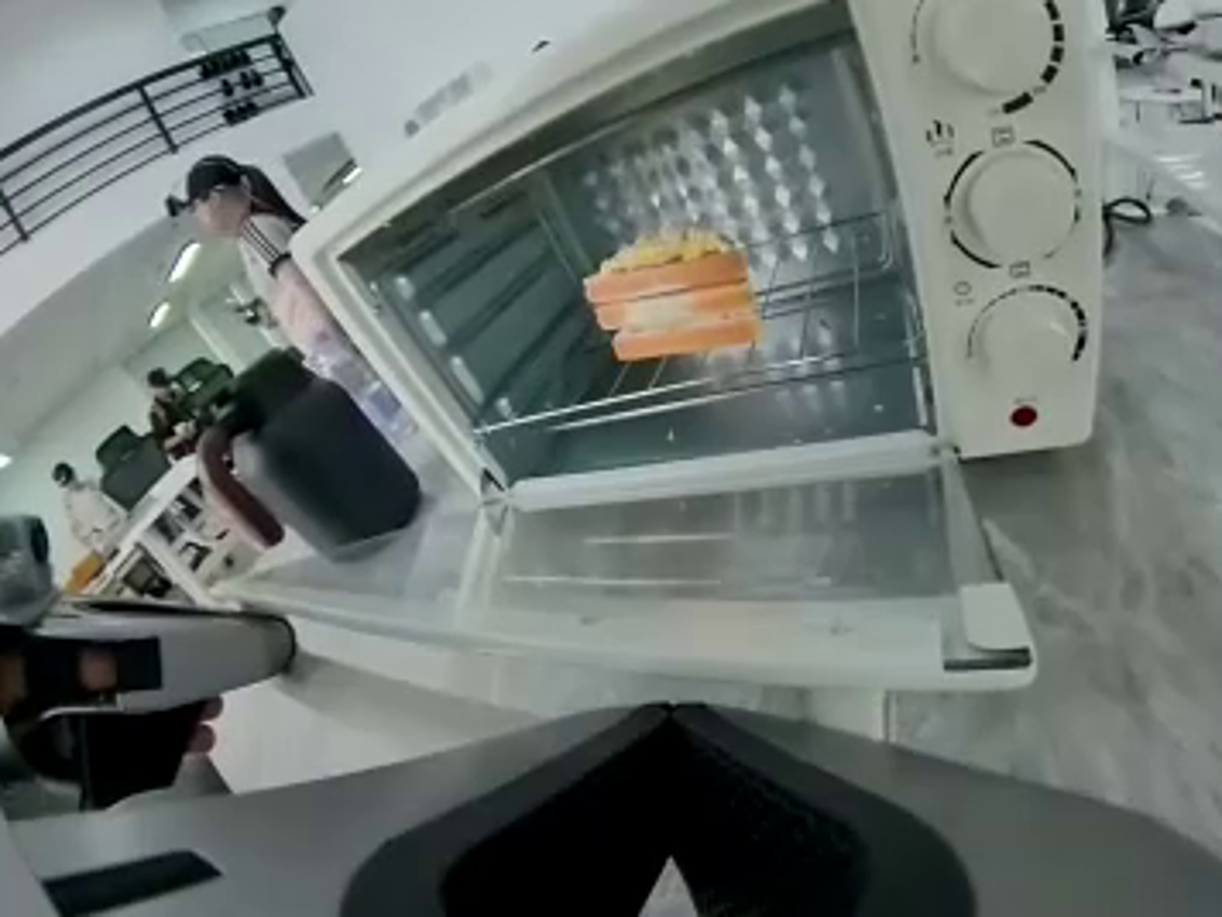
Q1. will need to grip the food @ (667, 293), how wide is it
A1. 7.1 cm

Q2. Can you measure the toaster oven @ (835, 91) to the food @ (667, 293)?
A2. 23.9 cm

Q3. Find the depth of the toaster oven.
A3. 35.3 cm

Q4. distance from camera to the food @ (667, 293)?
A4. 29.7 cm

